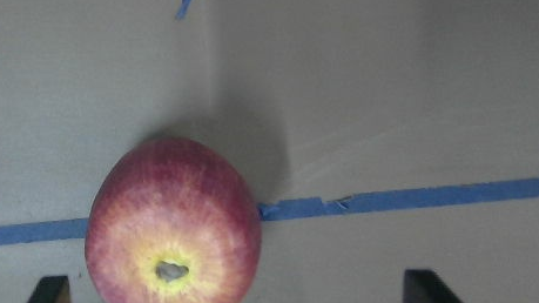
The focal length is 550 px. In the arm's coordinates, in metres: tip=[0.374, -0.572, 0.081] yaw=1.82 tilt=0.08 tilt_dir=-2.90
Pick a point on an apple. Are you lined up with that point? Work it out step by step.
Apple: at (173, 235)
Going straight down, the gripper lands at: (225, 240)
Offset right in the picture ≈ -0.020 m
Offset up in the picture ≈ 0.003 m
Picture right, in the arm's axes = (cos(yaw), sin(yaw)) = (cos(1.82), sin(1.82)) = (-0.247, 0.969)
Picture up, in the arm's axes = (-sin(yaw), cos(yaw)) = (-0.969, -0.247)
Move = offset right × picture right + offset up × picture up = -0.020 × (-0.247, 0.969) + 0.003 × (-0.969, -0.247) = (0.002, -0.020) m
New position = tip + move = (0.374, -0.572) + (0.002, -0.020) = (0.376, -0.592) m
Distance to move = √(0.002² + (-0.020)²) = 0.02010 m
Lined up (within 0.02 m)? 0.02010 ≥ 0.02, so no
